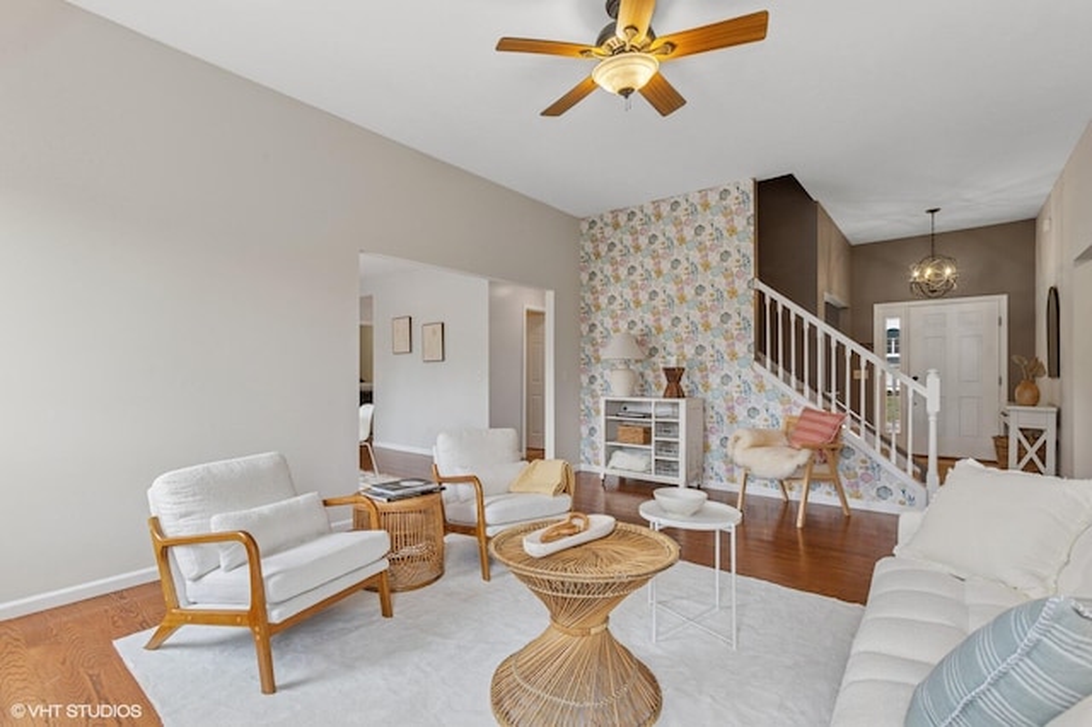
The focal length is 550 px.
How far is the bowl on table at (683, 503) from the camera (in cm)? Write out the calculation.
Endpoints: (653, 497), (706, 501)
Actual span ≈ 23.9 cm
Span in the image = √((706 − 653)² + (501 − 497)²) = 53 px
Distance = focal length × actual span / span in the image = 550 × 23.9 / 53 = 248.0 cm
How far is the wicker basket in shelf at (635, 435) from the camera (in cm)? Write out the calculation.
Endpoints: (616, 433), (651, 435)
Actual span ≈ 34.9 cm
Span in the image = √((651 − 616)² + (435 − 433)²) = 35 px
Distance = focal length × actual span / span in the image = 550 × 34.9 / 35 = 548.4 cm
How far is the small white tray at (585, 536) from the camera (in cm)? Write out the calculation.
Endpoints: (522, 549), (614, 518)
Actual span ≈ 36.7 cm
Span in the image = √((614 − 522)² + (549 − 518)²) = 97 px
Distance = focal length × actual span / span in the image = 550 × 36.7 / 97 = 208.1 cm
